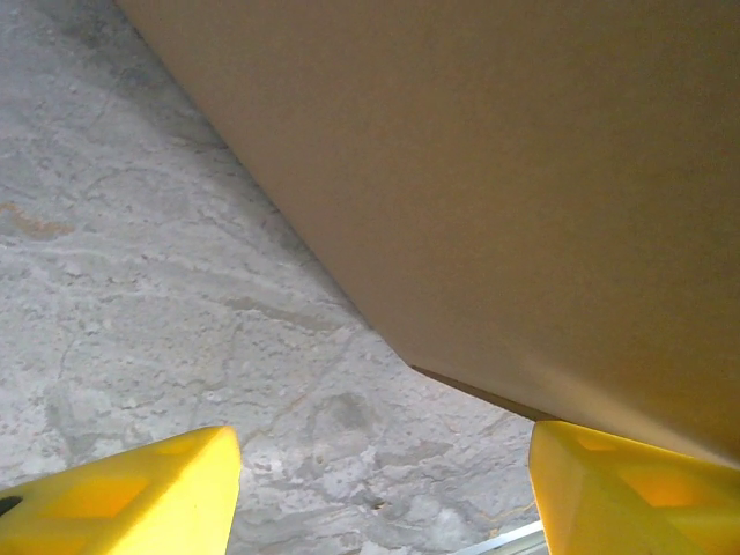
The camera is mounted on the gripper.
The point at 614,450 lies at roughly 7.4 cm from the camera.
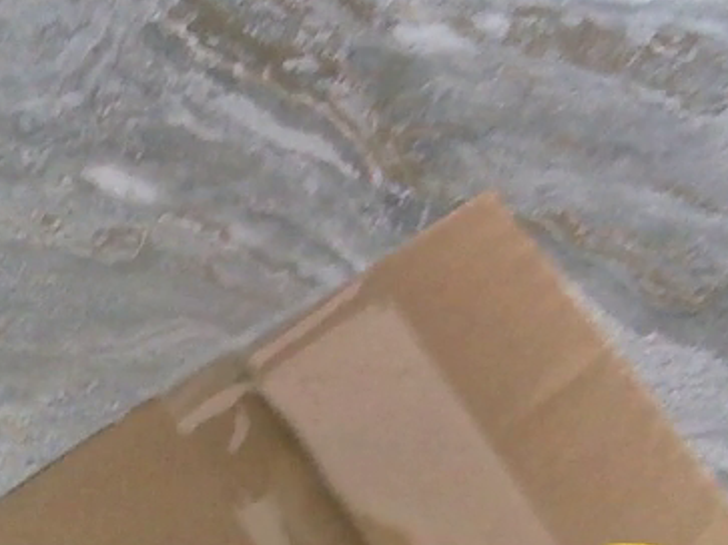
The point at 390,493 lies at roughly 15.4 cm from the camera.
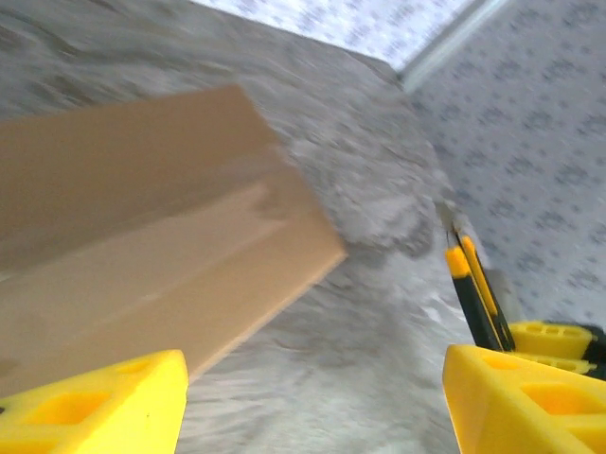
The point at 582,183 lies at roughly 63.0 cm from the camera.
